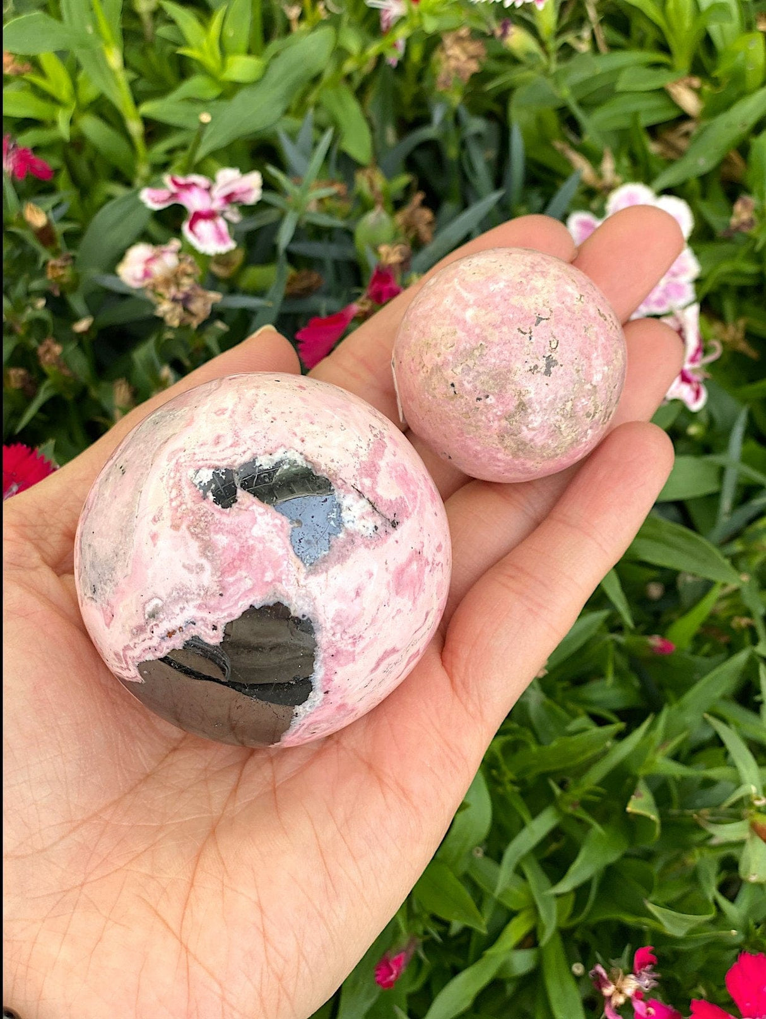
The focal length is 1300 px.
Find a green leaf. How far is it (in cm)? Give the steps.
Pixel: (268, 92)
Edge pixels: (197, 154), (334, 33)
Span in pixels = sqrt((334 - 197)^2 + (154 - 33)^2) = 183 px
Actual span: about 4.2 cm
Distance = focal length * actual span / span in pixels = 1300 * 4.2 / 183 = 29.8 cm
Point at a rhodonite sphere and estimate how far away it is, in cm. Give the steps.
Pixel: (264, 559)
Edge pixels: (105, 660), (417, 456)
Span in pixels = sqrt((417 - 105)^2 + (660 - 456)^2) = 373 px
Actual span: about 6.8 cm
Distance = focal length * actual span / span in pixels = 1300 * 6.8 / 373 = 23.7 cm
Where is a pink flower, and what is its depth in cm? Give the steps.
Pixel: (681, 267)
Edge pixels: (611, 192), (691, 303)
Span in pixels = sqrt((691 - 611)^2 + (303 - 192)^2) = 137 px
Actual span: about 3.3 cm
Distance = focal length * actual span / span in pixels = 1300 * 3.3 / 137 = 31.3 cm
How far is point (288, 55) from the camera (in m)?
0.297
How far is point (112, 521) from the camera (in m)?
0.239
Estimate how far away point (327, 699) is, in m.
0.237
